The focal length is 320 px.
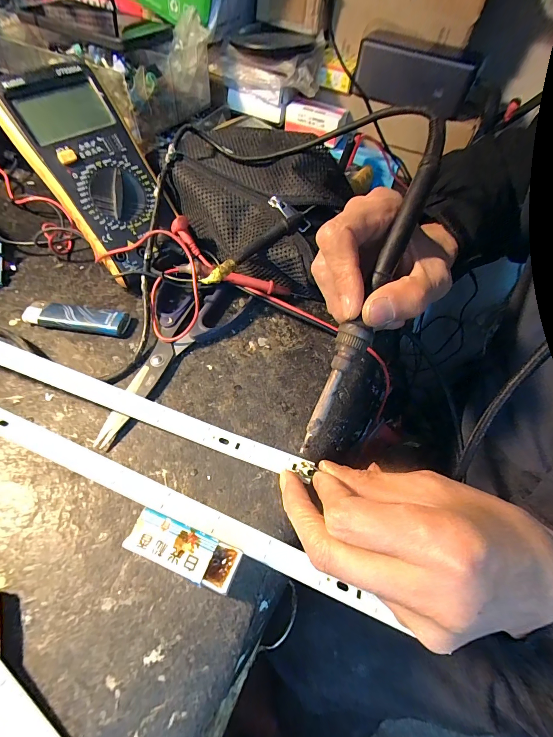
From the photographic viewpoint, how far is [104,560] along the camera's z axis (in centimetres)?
18.3

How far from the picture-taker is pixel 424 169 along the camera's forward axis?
18.9 centimetres

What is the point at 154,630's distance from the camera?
0.546 feet

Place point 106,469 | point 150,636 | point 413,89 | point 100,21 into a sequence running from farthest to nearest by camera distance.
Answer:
point 100,21 → point 413,89 → point 106,469 → point 150,636

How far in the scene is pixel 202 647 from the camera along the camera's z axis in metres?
0.164

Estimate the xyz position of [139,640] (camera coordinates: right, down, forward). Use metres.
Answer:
(-0.069, 0.137, 0.164)

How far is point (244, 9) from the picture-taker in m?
0.373

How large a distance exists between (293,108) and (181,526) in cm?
46.4

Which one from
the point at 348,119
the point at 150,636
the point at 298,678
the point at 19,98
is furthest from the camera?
the point at 348,119

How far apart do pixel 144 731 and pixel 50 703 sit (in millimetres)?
45

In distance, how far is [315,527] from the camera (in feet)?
0.548

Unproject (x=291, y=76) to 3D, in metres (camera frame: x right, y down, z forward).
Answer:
(0.016, -0.327, 0.363)

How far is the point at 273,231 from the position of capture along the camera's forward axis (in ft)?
0.850

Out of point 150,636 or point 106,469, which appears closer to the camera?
point 150,636

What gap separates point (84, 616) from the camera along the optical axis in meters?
0.168

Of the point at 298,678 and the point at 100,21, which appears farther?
the point at 100,21

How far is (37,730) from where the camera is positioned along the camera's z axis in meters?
0.140

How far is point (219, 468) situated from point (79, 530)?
0.087 metres

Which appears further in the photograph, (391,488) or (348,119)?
(348,119)

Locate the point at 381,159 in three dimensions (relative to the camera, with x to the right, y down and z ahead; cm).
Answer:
(12.3, -24.6, 38.1)

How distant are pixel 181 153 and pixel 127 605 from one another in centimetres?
35.5

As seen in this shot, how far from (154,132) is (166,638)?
44.4 centimetres

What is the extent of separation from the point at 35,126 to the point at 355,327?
29.2 centimetres
